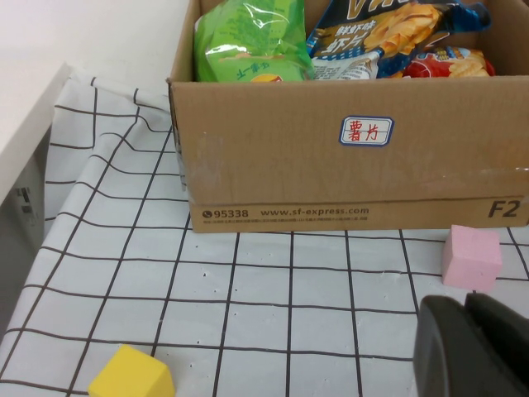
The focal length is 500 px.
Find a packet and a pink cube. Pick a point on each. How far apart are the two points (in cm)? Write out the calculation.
Packet: at (249, 40), depth ≈ 46.6 cm
Pink cube: at (473, 252), depth ≈ 39.9 cm
Gap in the image plane ≈ 26.1 cm
Depth gap = 46.6 - 39.9 = 6.7 cm
Distance = √(gap in the image plane² + depth gap²) = √(26.1² + 6.7²) = 26.9 cm
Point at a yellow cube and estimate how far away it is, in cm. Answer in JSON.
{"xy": [133, 374], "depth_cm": 30.8}
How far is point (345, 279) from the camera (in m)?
0.420
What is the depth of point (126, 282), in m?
0.406
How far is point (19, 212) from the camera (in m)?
0.505
